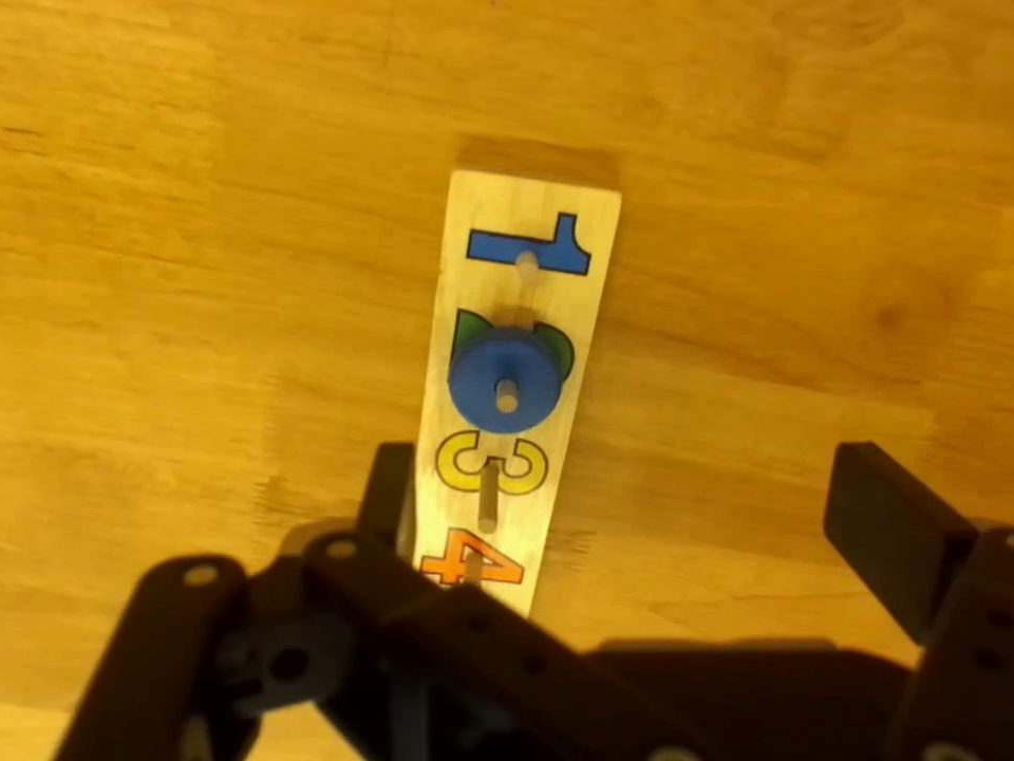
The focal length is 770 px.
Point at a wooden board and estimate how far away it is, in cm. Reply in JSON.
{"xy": [517, 207], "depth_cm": 24.6}
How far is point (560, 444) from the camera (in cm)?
28.6
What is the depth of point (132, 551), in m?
0.319
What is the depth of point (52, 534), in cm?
31.5
